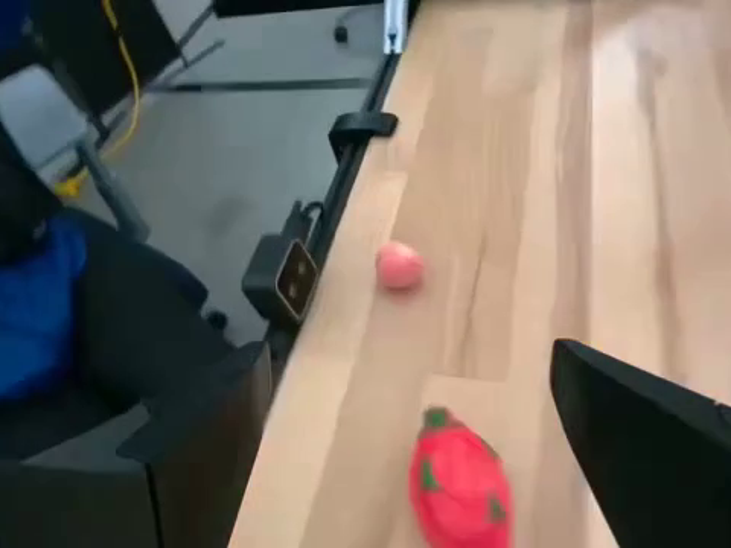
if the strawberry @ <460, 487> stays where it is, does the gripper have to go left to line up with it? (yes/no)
No.
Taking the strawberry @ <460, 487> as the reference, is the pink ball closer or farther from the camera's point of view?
Farther.
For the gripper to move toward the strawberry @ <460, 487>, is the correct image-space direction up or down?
Down.
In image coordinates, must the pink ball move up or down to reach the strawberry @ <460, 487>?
Down.
